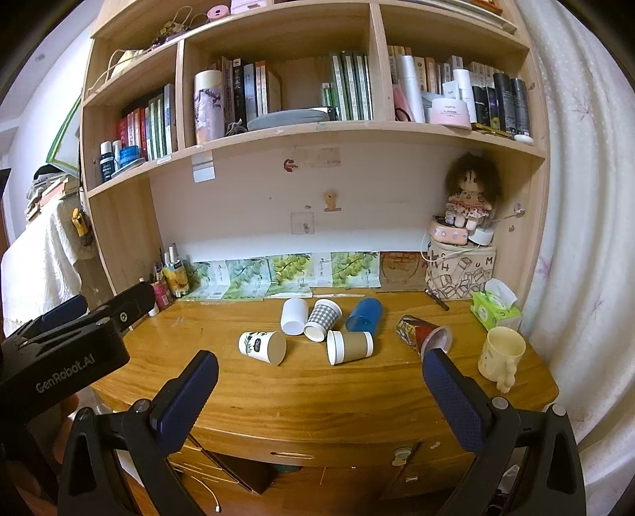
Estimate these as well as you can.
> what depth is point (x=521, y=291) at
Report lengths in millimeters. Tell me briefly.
Depth: 480 mm.
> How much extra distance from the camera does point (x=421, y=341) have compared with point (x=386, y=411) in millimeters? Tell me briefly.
About 67 mm.
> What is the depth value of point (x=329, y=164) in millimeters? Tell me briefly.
Maybe 644 mm.
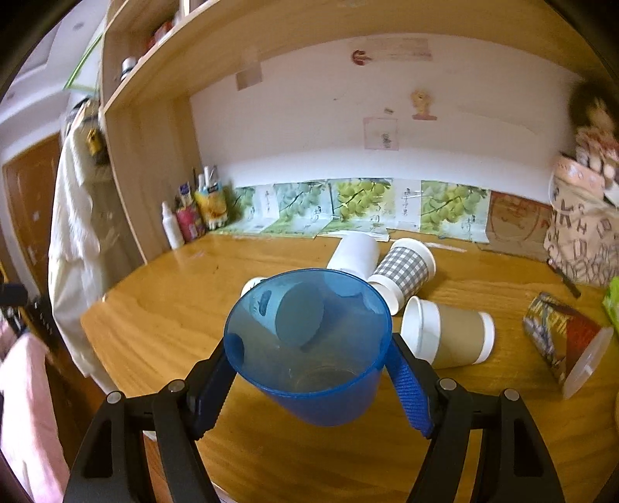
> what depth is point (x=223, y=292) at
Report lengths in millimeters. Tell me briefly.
Depth: 371 mm.
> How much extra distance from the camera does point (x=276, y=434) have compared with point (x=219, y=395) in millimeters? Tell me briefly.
About 88 mm.
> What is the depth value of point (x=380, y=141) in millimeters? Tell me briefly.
Maybe 422 mm.
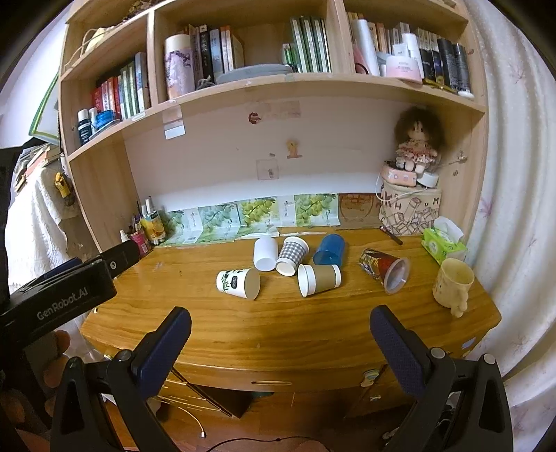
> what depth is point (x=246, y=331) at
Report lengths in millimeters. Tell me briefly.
Depth: 405 mm.
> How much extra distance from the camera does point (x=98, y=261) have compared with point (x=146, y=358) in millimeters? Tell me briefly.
About 25 mm.
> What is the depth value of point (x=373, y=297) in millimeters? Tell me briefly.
Maybe 441 mm.
